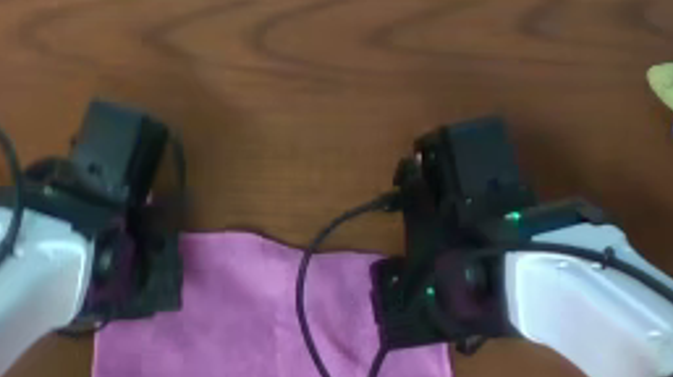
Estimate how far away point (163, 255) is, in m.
0.866
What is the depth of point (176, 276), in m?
0.864
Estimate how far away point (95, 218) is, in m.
0.692
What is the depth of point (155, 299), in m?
0.866
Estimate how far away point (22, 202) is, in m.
0.686
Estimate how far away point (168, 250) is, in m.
0.866
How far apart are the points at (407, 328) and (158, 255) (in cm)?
18.7
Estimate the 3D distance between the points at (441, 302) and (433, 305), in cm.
1.3
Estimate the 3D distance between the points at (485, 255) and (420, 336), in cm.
17.0
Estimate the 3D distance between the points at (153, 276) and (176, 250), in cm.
2.5
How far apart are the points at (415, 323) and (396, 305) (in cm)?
1.9
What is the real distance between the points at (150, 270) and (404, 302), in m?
0.184
